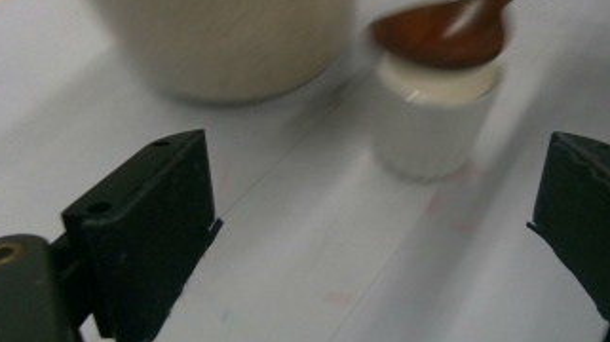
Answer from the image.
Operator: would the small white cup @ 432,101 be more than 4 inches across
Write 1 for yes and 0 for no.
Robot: 0
